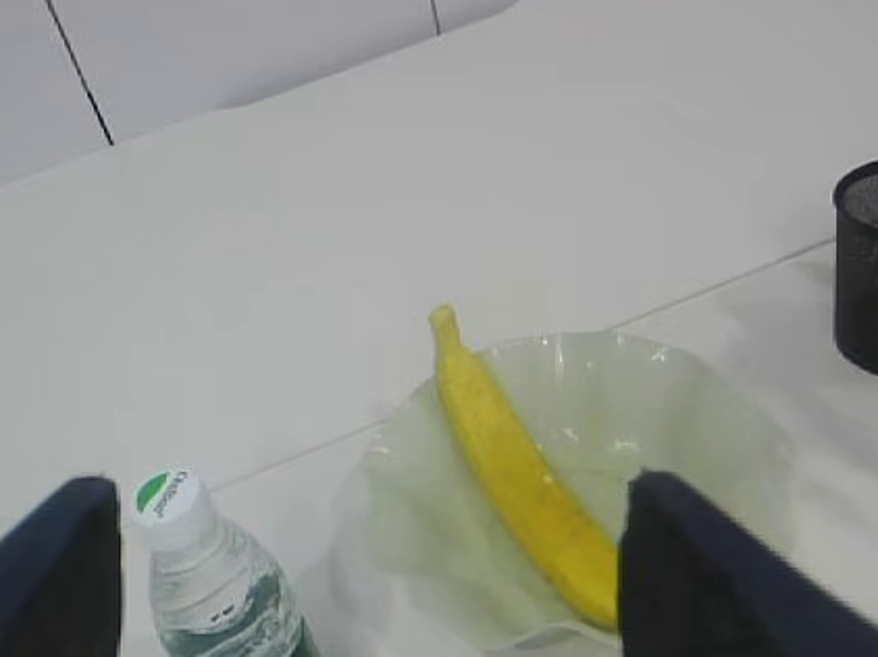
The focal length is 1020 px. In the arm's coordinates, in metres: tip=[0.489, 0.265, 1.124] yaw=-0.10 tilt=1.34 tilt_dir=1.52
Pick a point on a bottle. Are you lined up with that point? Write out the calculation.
Bottle: pixel (234, 633)
Going straight down, the gripper lands: below the image
Offset right in the image ≈ -0.106 m
Offset up in the image ≈ 0.186 m
Image right, in the arm's axes = (cos(yaw), sin(yaw)) = (cos(-0.10), sin(-0.10)) = (0.995, -0.100)
Image up, in the arm's axes = (-sin(yaw), cos(yaw)) = (0.100, 0.995)
Move = offset right × image right + offset up × image up = -0.106 × (0.995, -0.100) + 0.186 × (0.100, 0.995) = (-0.087, 0.196) m
Target = tip + move = (0.489, 0.265) + (-0.087, 0.196) = (0.402, 0.461) m
Distance to move = √((-0.087)² + 0.196²) = 0.214 m
Lined up (within 0.02 m)? 0.214 ≥ 0.02, so no
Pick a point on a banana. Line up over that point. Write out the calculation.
Banana: pixel (548, 520)
Going straight down, the gripper lands: below the image
Offset right in the image ≈ 0.032 m
Offset up in the image ≈ 0.285 m
Image right, in the arm's axes = (cos(yaw), sin(yaw)) = (cos(-0.10), sin(-0.10)) = (0.995, -0.100)
Image up, in the arm's axes = (-sin(yaw), cos(yaw)) = (0.100, 0.995)
Move = offset right × image right + offset up × image up = 0.032 × (0.995, -0.100) + 0.285 × (0.100, 0.995) = (0.060, 0.280) m
Target = tip + move = (0.489, 0.265) + (0.060, 0.280) = (0.549, 0.545) m
Distance to move = √(0.060² + 0.280²) = 0.286 m
Lined up before moving (within 0.02 m)? 0.286 ≥ 0.02, so no
